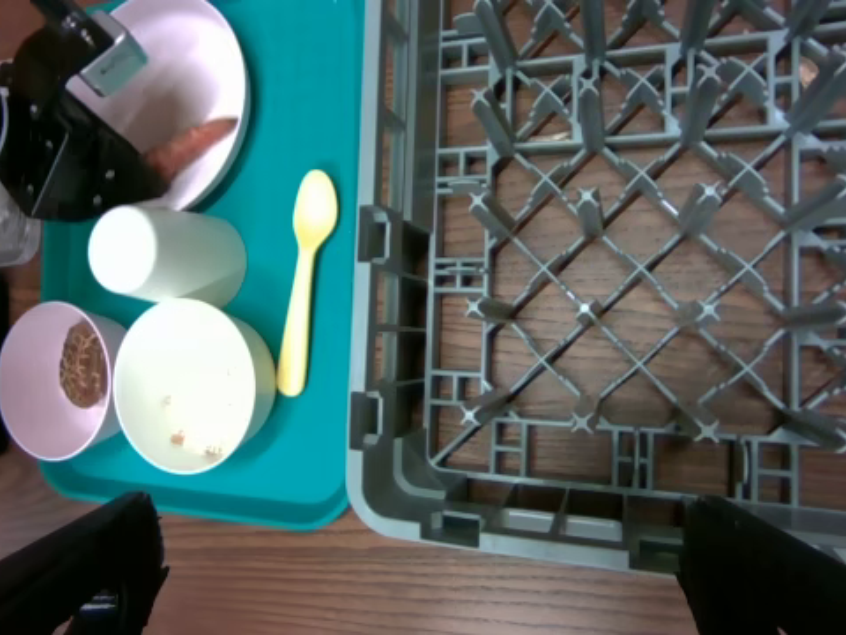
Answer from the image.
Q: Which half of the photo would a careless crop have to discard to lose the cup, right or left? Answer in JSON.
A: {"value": "left"}
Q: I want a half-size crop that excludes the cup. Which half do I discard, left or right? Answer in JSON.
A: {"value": "left"}
